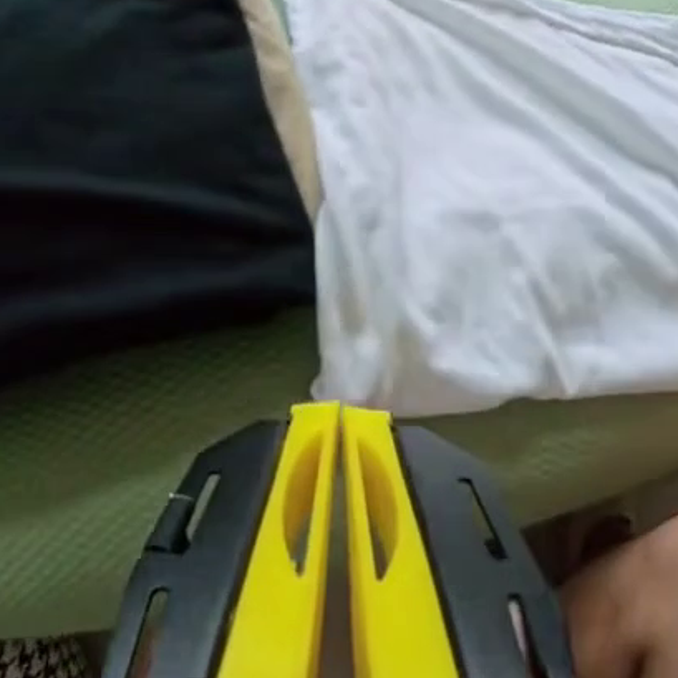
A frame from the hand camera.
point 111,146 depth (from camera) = 16.9 cm
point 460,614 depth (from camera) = 6.6 cm
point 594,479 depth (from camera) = 21.9 cm
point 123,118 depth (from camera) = 17.3 cm
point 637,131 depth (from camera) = 27.1 cm
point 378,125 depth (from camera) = 24.2 cm
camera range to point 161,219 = 17.0 cm
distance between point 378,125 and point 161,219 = 13.3 cm
